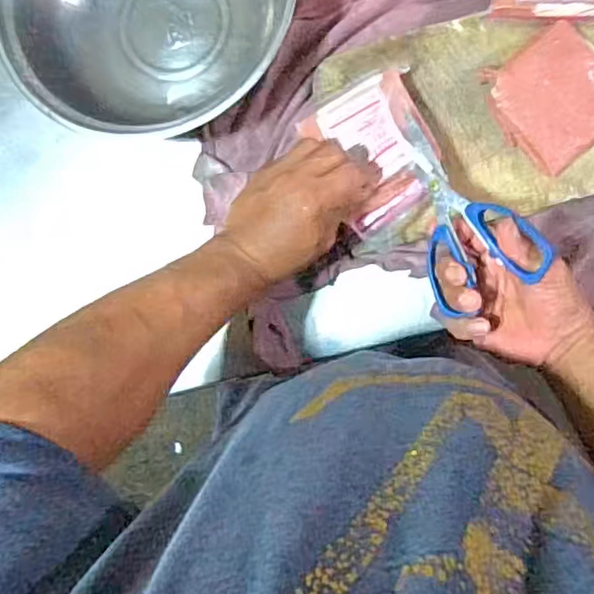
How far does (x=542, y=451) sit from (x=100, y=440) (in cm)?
25.0

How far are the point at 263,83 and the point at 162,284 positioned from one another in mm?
267

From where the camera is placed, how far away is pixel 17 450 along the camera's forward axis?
0.311 m

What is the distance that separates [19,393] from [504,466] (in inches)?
10.09

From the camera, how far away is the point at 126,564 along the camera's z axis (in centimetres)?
26.7

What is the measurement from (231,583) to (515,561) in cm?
12.1

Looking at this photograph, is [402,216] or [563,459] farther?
[402,216]

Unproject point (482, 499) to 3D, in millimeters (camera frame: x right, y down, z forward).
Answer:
(85, 90, 283)

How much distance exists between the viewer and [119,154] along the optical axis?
2.157ft

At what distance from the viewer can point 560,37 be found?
48.8 centimetres

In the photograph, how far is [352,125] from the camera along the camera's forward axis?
0.524 m

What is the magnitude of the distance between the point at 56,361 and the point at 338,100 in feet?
1.074

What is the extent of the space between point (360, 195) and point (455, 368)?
0.520 feet

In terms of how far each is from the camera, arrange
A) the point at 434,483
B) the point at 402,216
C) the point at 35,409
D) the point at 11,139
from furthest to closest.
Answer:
1. the point at 11,139
2. the point at 402,216
3. the point at 35,409
4. the point at 434,483

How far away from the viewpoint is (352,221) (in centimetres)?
52.8

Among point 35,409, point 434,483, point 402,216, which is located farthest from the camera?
point 402,216

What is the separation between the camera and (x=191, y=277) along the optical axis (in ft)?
1.442

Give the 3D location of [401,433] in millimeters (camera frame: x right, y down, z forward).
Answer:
(57, 71, 331)

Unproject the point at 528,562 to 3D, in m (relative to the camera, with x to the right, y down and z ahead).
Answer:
(0.099, 0.110, 0.265)

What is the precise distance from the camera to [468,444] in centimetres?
31.9

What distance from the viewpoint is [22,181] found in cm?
66.9

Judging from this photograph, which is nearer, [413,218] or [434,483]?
[434,483]

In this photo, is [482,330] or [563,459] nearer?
[563,459]
